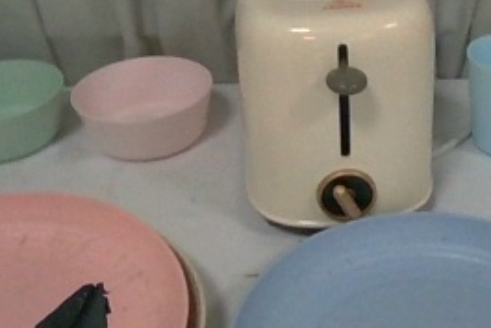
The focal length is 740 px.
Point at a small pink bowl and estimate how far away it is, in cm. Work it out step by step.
Location: (128, 128)
Edge pixels: (75, 108), (206, 108)
Apparent span = 206 − 75 = 131 px
Real span ≈ 11.0 cm
Depth = focal length × real span / apparent span = 740 × 11.0 / 131 = 62.1 cm
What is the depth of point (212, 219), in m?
0.551
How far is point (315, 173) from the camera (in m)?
0.491
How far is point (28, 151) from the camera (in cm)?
63.1
